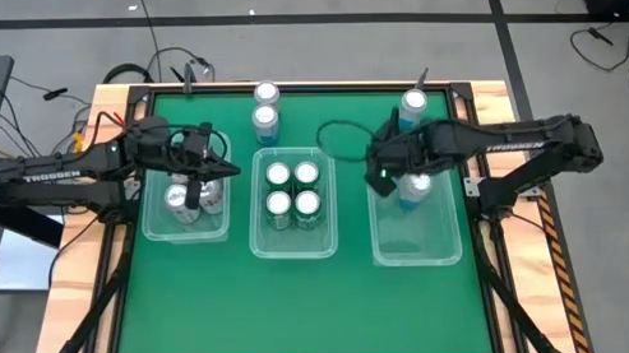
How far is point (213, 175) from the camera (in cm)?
85.4
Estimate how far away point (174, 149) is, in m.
0.817
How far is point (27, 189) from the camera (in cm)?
79.6
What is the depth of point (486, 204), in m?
0.909
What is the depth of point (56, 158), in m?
0.746
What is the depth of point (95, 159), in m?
0.764
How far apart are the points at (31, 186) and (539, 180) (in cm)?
100.1
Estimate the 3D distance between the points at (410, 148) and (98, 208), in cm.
67.5
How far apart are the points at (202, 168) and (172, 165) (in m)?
0.058
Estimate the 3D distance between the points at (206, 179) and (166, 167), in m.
0.081
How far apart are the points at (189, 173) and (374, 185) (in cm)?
37.3
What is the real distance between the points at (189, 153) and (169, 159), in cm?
5.4
